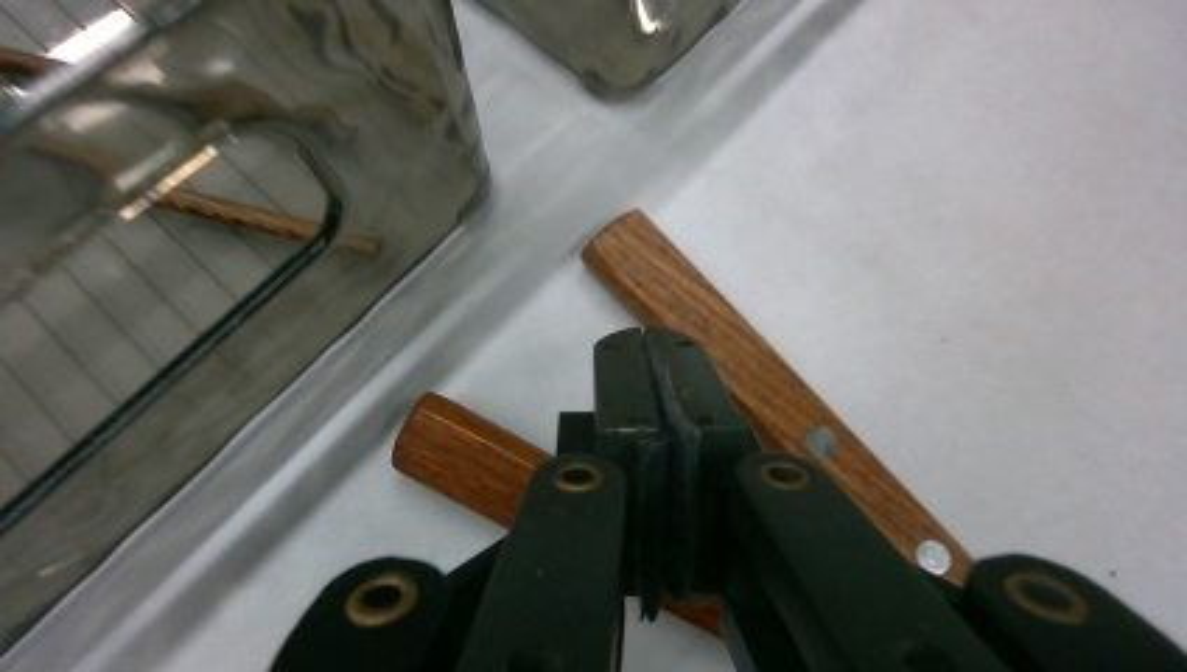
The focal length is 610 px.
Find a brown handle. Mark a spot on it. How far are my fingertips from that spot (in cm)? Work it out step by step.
Where the fingertips would meet: pixel (645, 376), depth ~ 11.4 cm
Brown handle: pixel (636, 259), depth ~ 12.8 cm
Ahead = object depth - fingertip depth = 12.8 - 11.4 = 1.4 cm
Right of the fingertips ~ 0.0 cm
Down from the fingertips ~ -2.4 cm
Straight-line distance = sqrt(ahead**2 + right**2 + down**2) = sqrt(1.4**2 + 0.0**2 + (-2.4)**2) = 2.8 cm
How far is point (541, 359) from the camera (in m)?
0.13
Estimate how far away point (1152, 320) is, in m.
0.13
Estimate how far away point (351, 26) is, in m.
0.08
